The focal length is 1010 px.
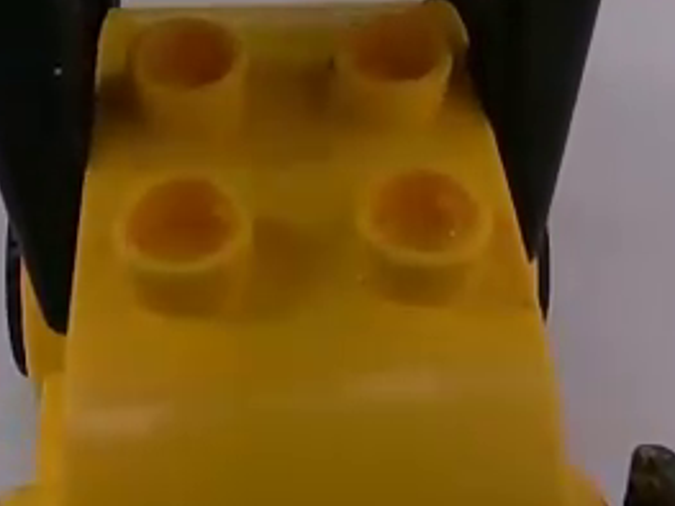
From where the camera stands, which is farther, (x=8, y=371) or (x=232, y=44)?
(x=8, y=371)

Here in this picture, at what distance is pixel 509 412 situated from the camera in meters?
0.065

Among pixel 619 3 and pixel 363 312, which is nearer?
pixel 363 312

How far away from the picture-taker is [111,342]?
65 millimetres

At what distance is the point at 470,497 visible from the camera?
0.209 ft

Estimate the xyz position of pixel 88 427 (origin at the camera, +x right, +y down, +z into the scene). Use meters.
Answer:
(-0.015, 0.010, 0.062)

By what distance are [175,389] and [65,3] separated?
26mm

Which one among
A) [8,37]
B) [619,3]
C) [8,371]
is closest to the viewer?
[8,37]

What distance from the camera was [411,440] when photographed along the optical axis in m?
0.063

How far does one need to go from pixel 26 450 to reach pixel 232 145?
0.207 ft

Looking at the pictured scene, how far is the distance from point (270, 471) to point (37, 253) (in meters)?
0.028

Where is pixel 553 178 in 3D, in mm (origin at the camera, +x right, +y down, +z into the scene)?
(17, -6, 82)

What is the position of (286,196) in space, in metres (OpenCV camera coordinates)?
(-0.004, -0.004, 0.073)

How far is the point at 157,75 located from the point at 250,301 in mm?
22

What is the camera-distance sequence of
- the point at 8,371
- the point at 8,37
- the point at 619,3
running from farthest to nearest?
1. the point at 619,3
2. the point at 8,371
3. the point at 8,37

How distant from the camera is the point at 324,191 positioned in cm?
7.3

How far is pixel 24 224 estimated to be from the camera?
0.075 meters

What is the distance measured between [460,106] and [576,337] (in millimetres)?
65

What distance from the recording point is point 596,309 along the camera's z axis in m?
0.139

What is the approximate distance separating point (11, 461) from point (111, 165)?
0.199 ft

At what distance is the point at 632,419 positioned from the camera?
0.129m

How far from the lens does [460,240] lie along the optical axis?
0.069 meters
